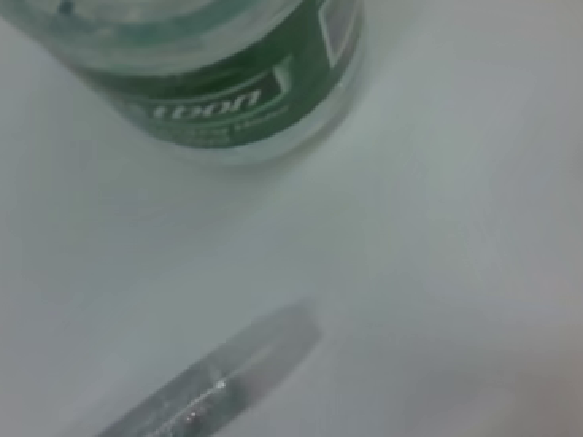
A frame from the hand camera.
Point (304, 185) sits 0.220 m from the camera.
From the lens, point (34, 62) is about 0.231 m away.
distance from point (34, 62) to point (488, 336) is roughly 0.124 m
Measured from the camera, point (474, 62) is 0.220 m away.
